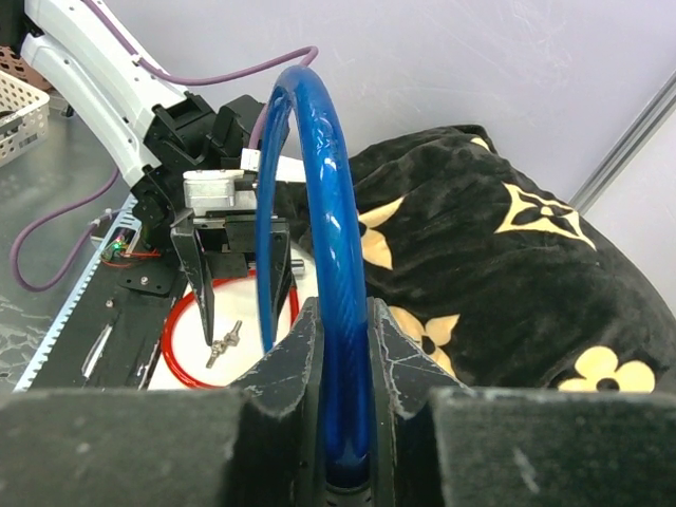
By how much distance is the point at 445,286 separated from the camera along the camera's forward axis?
603 millimetres

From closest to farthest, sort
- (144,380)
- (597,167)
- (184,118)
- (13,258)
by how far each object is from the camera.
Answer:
(184,118), (144,380), (13,258), (597,167)

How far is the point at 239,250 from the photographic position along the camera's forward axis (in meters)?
0.464

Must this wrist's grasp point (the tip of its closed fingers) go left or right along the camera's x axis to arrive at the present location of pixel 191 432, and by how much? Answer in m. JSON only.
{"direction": "left", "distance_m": 0.016}

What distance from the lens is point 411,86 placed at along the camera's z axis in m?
0.819

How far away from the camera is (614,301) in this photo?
21.11 inches

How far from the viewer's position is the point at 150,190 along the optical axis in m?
0.578

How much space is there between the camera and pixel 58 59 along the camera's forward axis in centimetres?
53.0

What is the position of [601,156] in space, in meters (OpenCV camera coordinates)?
(0.524, -0.192, 0.884)

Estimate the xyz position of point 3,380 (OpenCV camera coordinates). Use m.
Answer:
(-0.371, 0.142, 0.517)

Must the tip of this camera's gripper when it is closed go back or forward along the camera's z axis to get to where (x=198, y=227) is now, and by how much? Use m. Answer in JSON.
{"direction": "forward", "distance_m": 0.289}

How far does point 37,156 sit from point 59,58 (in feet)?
0.933

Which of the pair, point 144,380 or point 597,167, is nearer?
point 144,380

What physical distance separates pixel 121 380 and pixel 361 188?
39.6cm

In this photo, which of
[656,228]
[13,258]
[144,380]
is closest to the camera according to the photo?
[144,380]

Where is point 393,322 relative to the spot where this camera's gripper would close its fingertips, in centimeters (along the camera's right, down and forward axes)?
(1.0, 0.1, -3.2)

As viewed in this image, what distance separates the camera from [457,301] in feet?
1.937

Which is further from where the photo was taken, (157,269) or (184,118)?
(157,269)

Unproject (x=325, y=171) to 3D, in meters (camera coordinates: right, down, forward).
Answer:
(-0.003, -0.020, 0.111)

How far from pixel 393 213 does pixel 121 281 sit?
0.384m

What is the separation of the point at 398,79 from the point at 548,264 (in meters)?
0.440

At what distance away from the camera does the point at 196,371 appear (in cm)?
57.8

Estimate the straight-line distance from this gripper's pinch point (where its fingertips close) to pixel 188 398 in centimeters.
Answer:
11.0

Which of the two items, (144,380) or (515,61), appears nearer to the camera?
(144,380)

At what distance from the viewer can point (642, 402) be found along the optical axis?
0.033 metres

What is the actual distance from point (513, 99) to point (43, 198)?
79.6cm

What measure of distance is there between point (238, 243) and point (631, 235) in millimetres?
736
